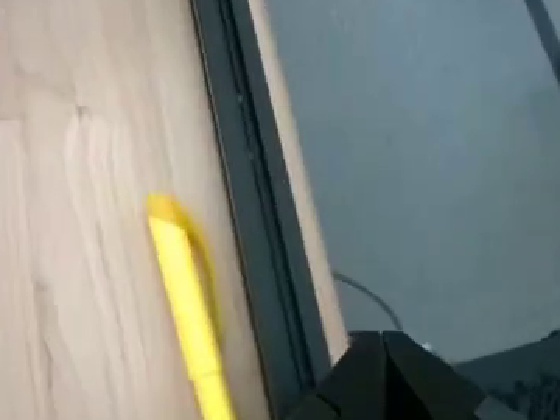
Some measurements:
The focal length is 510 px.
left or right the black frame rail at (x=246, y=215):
Left
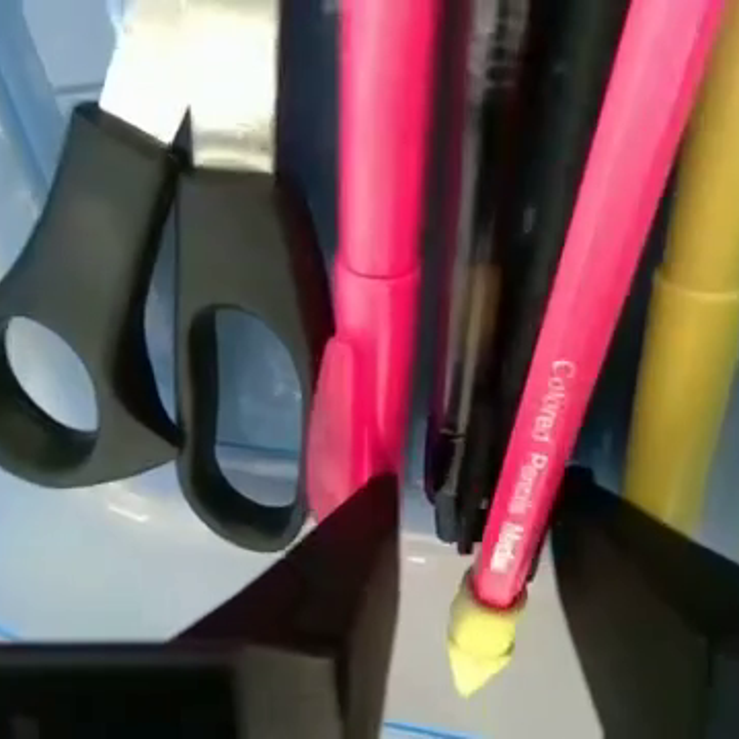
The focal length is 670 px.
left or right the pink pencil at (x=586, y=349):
Right
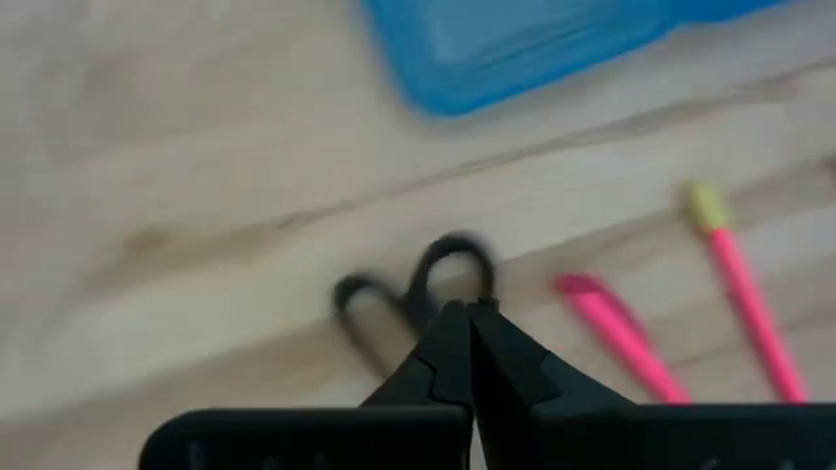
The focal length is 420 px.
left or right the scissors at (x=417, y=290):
Left
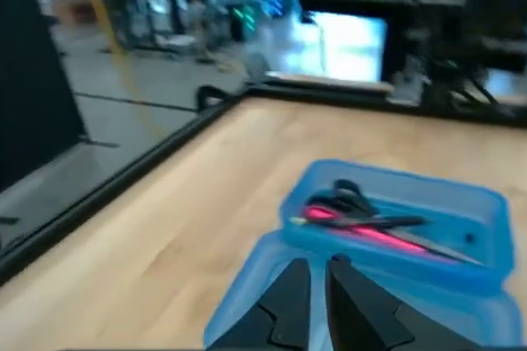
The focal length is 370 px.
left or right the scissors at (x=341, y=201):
Right
